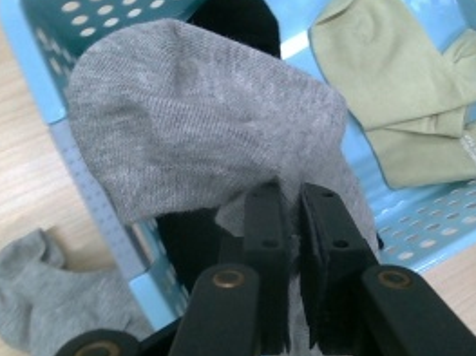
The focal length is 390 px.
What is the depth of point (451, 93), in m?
0.272
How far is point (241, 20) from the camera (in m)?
0.251
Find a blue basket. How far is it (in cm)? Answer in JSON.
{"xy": [60, 9], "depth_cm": 19.9}
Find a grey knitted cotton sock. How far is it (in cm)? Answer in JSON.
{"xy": [205, 121], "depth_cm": 10.3}
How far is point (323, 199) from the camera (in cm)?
10.2
